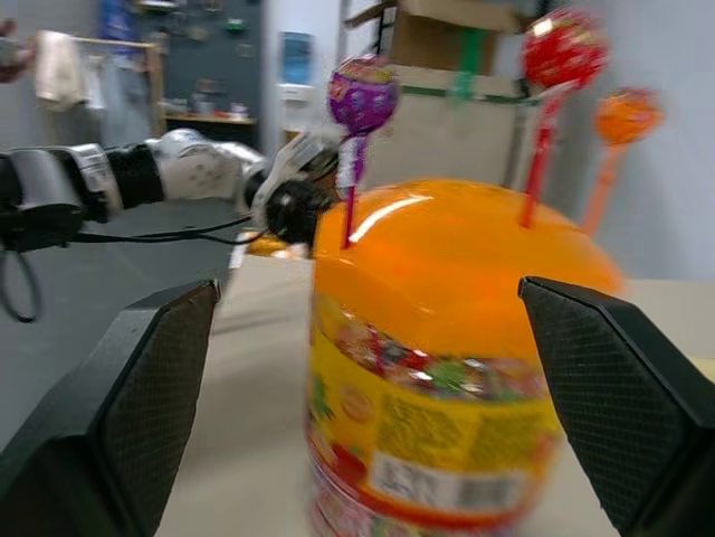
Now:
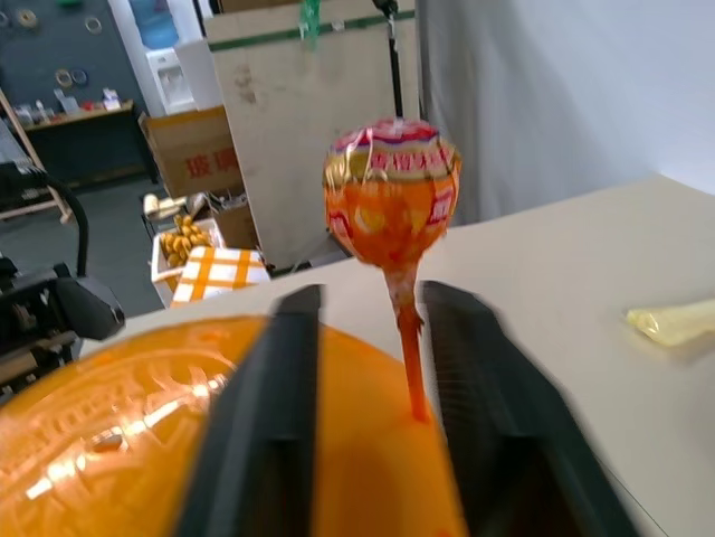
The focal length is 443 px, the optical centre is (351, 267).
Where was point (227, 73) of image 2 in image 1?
hidden
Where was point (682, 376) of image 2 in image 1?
out of view
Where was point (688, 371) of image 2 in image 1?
out of view
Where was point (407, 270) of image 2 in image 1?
moved
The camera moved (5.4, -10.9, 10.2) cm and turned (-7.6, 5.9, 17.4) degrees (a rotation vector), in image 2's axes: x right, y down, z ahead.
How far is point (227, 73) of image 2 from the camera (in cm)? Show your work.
Match in image 1: hidden, so can't triangulate
Depth by eye: about 111.7 cm
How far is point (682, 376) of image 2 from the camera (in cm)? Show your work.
Match in image 1: out of view, so can't triangulate
Depth by eye: about 35.7 cm
